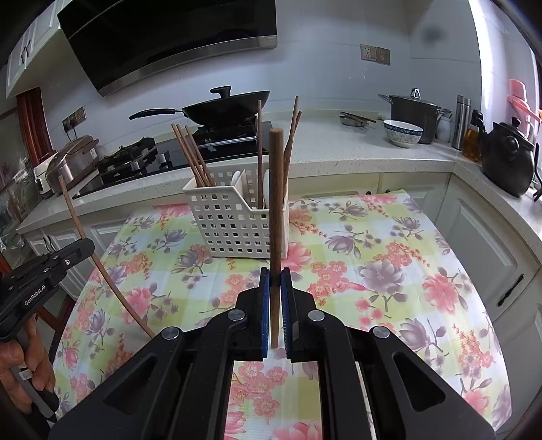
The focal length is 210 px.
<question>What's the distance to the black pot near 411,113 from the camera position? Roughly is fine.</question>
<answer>The black pot near 411,113 is at a depth of 52 centimeters.</answer>
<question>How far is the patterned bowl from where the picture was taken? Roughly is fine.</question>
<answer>Looking through the camera, the patterned bowl is about 47 centimeters away.</answer>
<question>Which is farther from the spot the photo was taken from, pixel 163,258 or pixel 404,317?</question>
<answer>Of pixel 163,258 and pixel 404,317, the one sitting further away is pixel 163,258.</answer>
